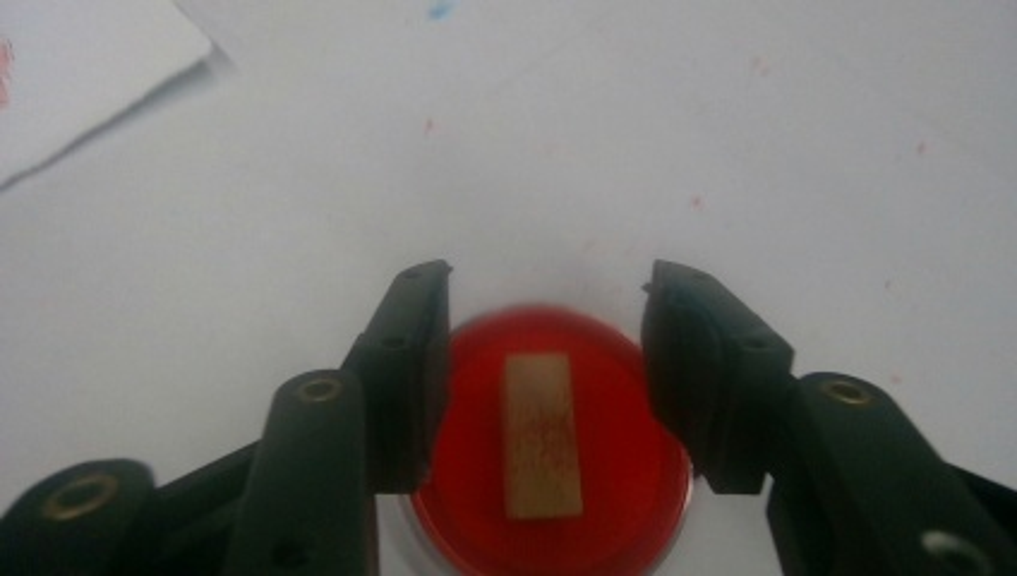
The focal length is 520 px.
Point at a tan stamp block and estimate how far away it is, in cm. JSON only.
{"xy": [543, 435], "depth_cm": 11.3}
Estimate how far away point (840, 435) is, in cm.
6.1
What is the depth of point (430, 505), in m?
0.128
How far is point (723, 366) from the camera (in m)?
0.077
